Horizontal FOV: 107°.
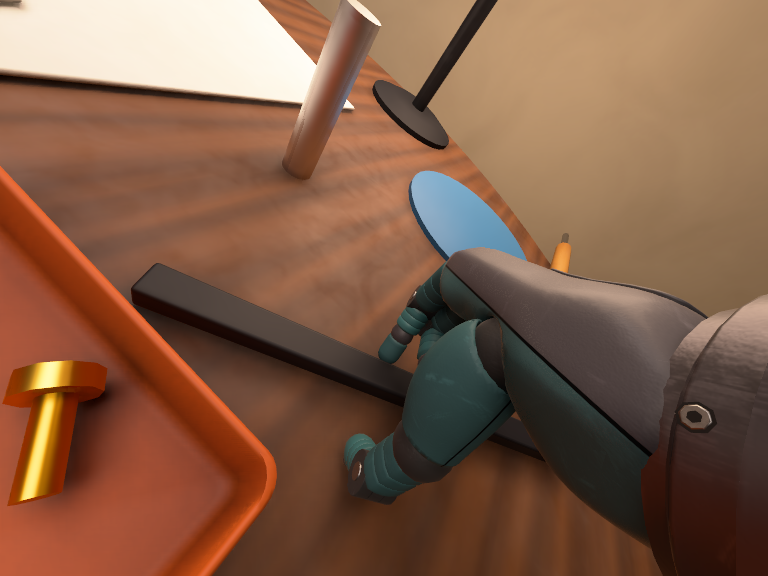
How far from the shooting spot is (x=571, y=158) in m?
1.192

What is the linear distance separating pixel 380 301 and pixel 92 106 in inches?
8.48

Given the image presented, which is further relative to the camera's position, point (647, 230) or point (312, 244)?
point (647, 230)

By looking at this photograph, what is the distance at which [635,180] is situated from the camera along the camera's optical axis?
1.126 meters

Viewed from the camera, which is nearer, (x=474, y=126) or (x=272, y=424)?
(x=272, y=424)

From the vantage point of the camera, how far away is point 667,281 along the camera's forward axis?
48.12 inches

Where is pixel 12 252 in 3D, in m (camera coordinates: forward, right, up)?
(0.114, -0.148, 0.014)

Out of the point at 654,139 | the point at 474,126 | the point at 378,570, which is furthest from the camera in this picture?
the point at 474,126

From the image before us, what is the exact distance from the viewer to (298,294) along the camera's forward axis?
181 millimetres

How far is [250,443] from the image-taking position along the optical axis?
0.277 ft

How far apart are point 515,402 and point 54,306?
16.9 cm

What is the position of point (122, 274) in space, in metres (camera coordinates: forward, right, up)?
(0.134, -0.123, 0.006)

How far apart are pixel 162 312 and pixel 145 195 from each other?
77mm

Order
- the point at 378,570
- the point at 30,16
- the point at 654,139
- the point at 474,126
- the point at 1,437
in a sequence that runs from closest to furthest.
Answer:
the point at 1,437, the point at 378,570, the point at 30,16, the point at 654,139, the point at 474,126

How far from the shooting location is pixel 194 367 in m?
0.130

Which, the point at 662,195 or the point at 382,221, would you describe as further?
the point at 662,195

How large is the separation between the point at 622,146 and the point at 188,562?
1.541 m

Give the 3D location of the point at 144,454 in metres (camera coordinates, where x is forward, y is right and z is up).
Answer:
(0.105, -0.088, -0.061)

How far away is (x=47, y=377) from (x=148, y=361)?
2.4 cm

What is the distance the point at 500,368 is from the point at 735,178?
156.4 cm

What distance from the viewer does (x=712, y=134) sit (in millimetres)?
978

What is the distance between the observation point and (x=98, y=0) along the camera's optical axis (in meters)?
0.214

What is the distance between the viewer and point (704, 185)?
3.416ft
